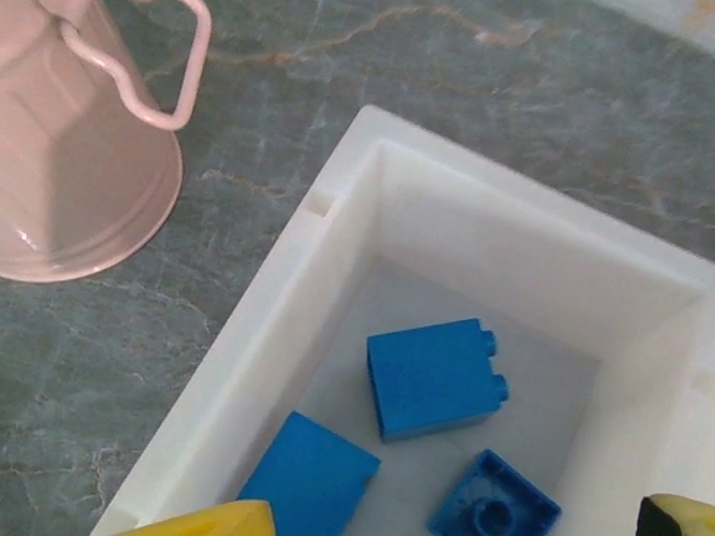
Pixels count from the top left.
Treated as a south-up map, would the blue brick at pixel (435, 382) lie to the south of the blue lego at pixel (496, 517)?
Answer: Yes.
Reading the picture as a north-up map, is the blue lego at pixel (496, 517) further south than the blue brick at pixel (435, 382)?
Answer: Yes.
